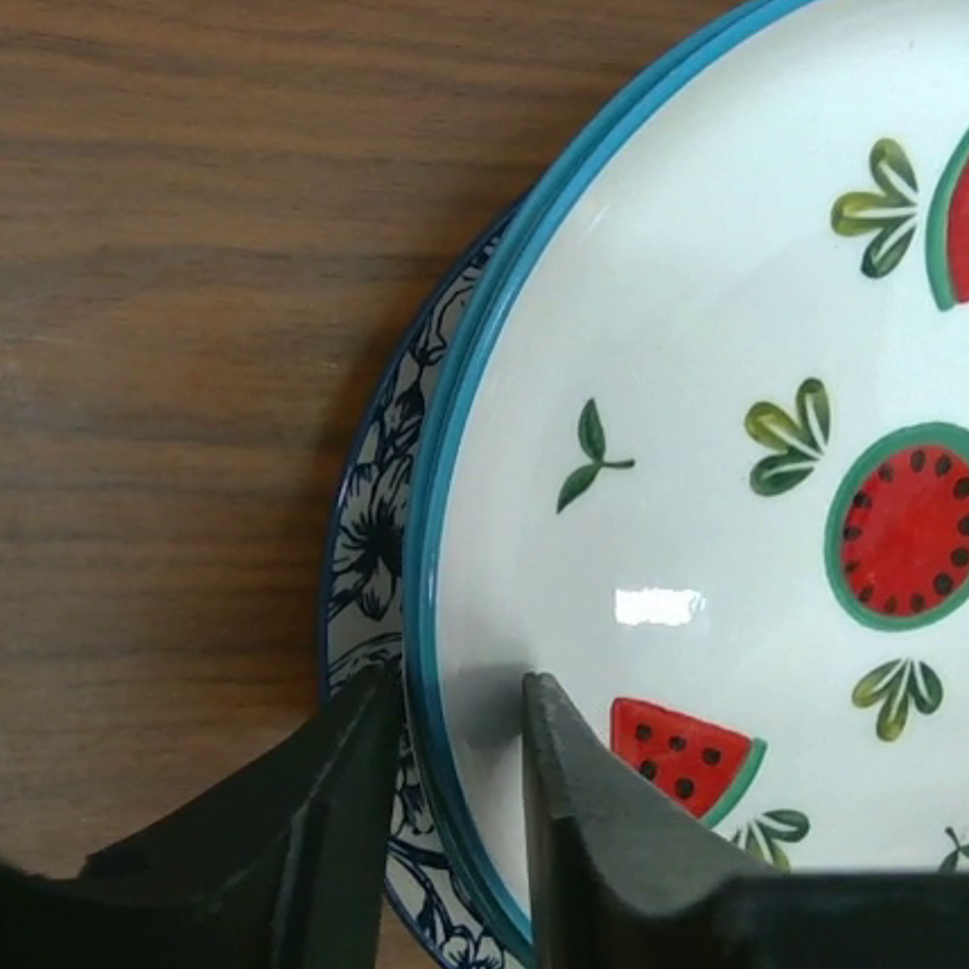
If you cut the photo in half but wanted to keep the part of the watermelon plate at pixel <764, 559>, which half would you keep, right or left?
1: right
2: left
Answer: 1
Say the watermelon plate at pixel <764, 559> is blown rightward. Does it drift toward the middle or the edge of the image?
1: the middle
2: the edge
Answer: 2
